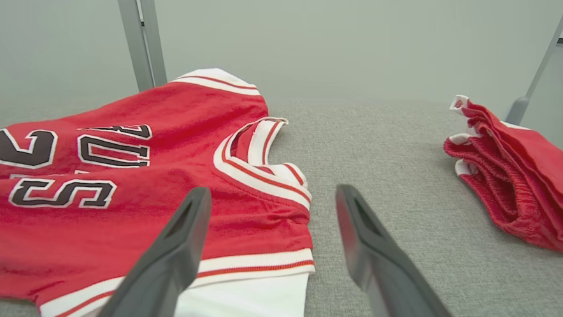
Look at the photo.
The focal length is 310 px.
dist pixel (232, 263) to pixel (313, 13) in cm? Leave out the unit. 65.6
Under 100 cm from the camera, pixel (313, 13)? yep
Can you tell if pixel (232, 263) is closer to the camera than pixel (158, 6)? yep
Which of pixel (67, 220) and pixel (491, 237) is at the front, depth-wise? pixel (67, 220)
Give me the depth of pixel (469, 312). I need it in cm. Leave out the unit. 19.5
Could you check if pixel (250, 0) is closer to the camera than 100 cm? yep
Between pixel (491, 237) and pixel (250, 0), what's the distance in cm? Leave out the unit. 64.0
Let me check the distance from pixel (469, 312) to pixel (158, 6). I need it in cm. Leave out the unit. 74.6
